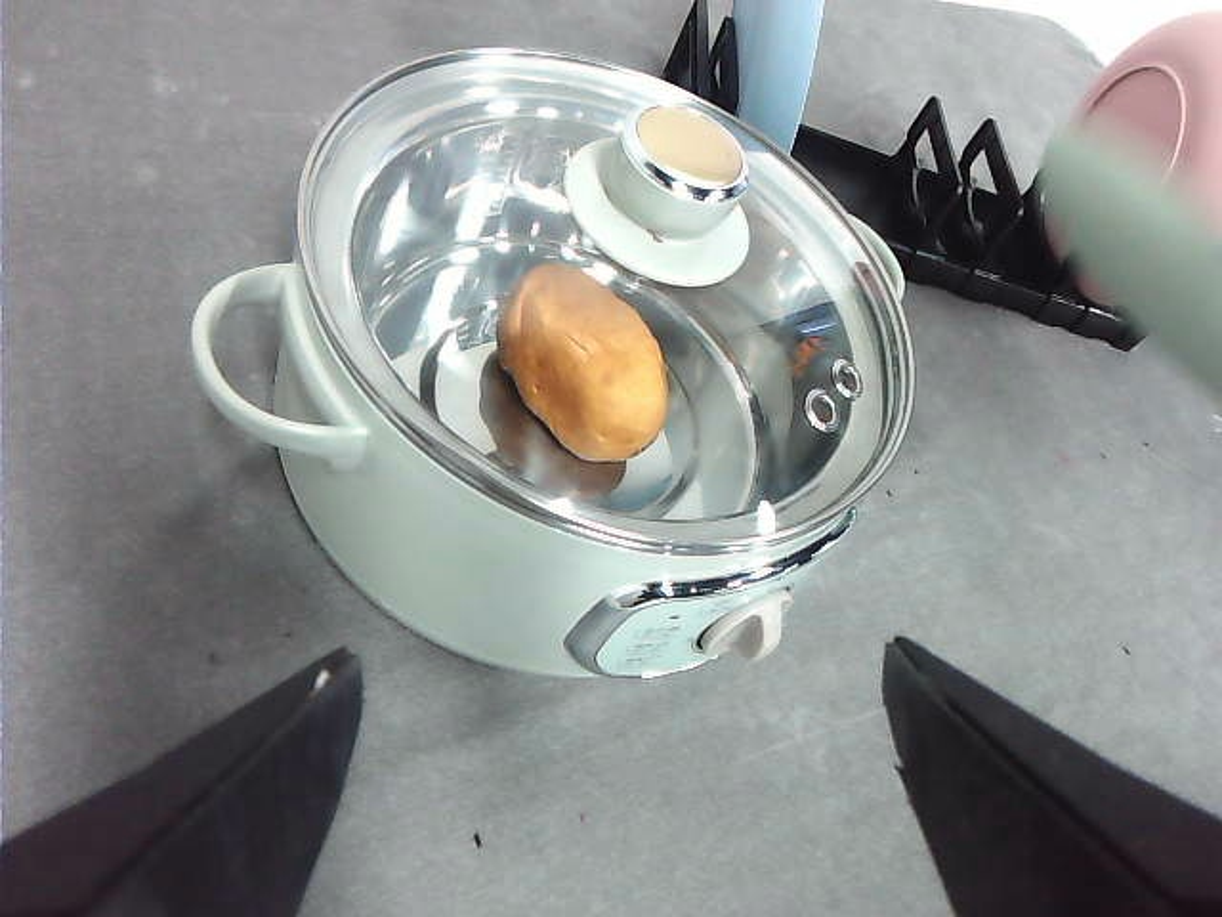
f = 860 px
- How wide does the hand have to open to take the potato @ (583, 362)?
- About 8.6 cm.
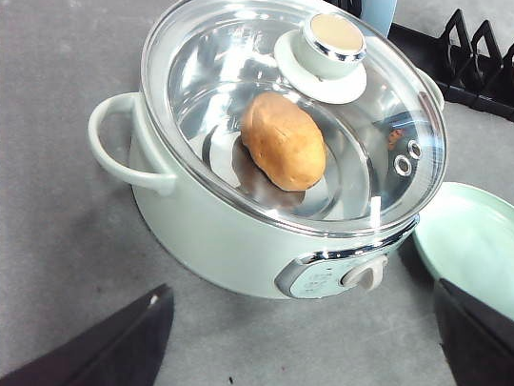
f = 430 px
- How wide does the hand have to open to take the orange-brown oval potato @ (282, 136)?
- About 8.6 cm.
